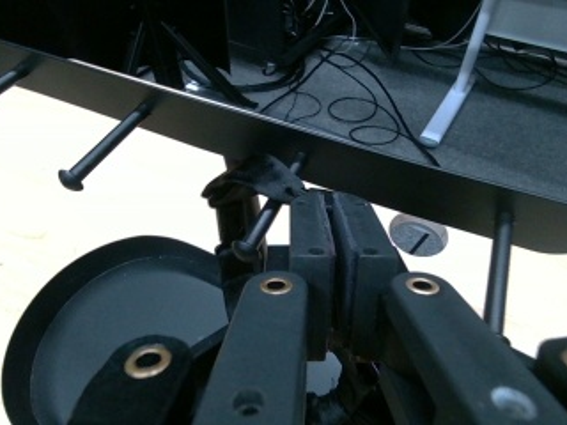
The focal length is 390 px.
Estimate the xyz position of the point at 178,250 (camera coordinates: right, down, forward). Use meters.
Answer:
(-0.084, 0.031, 0.313)

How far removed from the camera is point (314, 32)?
1617 millimetres

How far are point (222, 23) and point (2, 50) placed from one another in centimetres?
131.2

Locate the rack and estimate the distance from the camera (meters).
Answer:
[293, 146], 0.124 meters

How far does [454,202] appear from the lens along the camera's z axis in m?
0.117

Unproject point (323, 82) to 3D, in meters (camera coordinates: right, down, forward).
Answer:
(0.167, -0.539, 1.587)

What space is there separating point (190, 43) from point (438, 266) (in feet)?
4.390

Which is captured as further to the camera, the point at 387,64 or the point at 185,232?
the point at 387,64

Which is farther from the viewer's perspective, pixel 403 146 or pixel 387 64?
pixel 387 64

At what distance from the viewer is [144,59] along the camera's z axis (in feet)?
4.534

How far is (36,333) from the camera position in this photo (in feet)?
0.927

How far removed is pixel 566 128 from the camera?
134.4 centimetres

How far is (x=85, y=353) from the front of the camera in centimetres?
28.0

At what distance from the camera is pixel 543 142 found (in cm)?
130.7

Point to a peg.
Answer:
(263,224)

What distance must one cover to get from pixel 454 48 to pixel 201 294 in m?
1.763

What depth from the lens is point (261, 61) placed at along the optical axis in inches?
63.76

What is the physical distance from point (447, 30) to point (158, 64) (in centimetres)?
122.9

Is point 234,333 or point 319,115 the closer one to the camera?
point 234,333
